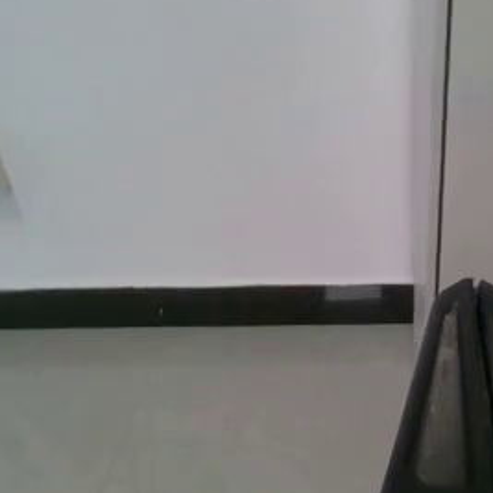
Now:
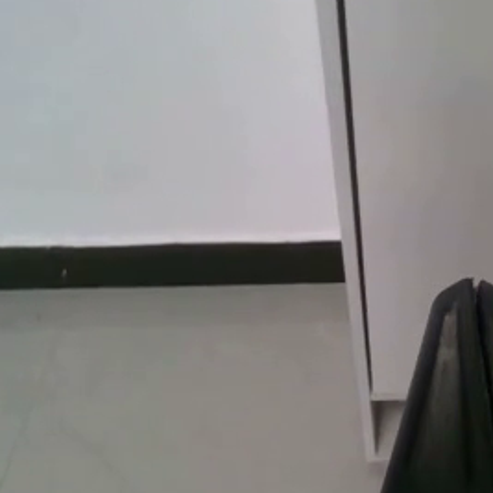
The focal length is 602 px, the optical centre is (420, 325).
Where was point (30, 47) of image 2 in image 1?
[180, 129]
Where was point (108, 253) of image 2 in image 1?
[203, 295]
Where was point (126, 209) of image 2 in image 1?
[225, 257]
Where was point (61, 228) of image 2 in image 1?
[170, 273]
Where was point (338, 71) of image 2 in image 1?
[447, 113]
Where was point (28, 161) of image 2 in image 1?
[156, 217]
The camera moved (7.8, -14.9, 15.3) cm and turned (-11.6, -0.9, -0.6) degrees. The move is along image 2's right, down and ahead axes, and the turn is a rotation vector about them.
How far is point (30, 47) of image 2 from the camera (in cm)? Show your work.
Same point in image 1: (180, 129)
Lens distortion: small
Corrected for the turn = (180, 129) rotated by (11.6, 0.9, 0.6) degrees = (172, -18)
Disparity in x = 172 - 30 = 142 px
Pixels from centre = 172 - 420 = -248 px
Depth = (focal length * move right - pixels from centre * move ahead) / disparity = (602 * 7.8 - (-248) * 15.3) / 142 = (4695.6 - (-3794.4)) / 142 = 8490 / 142 = 59.8 cm
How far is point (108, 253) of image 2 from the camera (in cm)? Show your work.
Same point in image 1: (203, 295)
Lens distortion: small
Corrected for the turn = (203, 295) rotated by (11.6, 0.9, 0.6) degrees = (208, 168)
Disparity in x = 208 - 108 = 100 px
Pixels from centre = 208 - 420 = -212 px
Depth = (focal length * move right - pixels from centre * move ahead) / disparity = (602 * 7.8 - (-212) * 15.3) / 100 = (4695.6 - (-3243.6)) / 100 = 7939.2 / 100 = 79.4 cm
